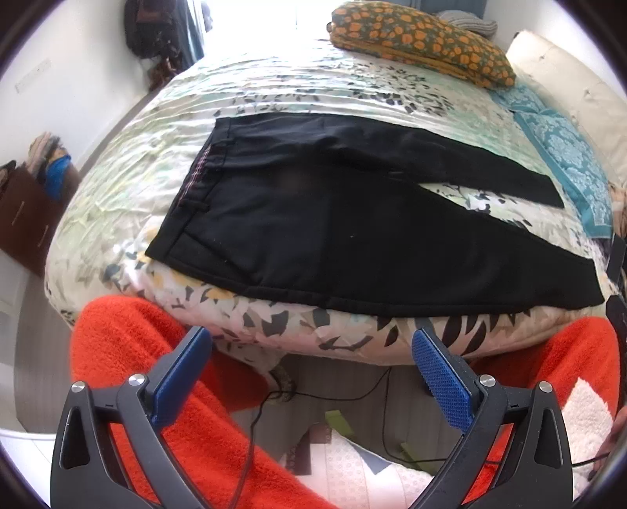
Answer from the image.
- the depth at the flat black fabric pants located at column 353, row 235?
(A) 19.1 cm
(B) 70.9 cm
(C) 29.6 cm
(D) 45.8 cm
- (C)
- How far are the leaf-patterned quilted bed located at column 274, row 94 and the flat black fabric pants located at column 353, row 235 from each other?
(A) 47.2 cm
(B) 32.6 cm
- (A)
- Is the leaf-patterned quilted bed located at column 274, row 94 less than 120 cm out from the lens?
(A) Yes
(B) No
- (A)
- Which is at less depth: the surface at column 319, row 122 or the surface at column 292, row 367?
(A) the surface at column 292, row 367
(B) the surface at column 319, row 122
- (B)
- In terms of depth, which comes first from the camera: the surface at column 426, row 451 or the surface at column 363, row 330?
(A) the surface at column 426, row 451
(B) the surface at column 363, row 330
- (B)
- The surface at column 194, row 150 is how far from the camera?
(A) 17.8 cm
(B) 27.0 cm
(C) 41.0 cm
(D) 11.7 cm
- (C)
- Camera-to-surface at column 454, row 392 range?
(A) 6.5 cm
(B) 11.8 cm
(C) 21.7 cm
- (A)
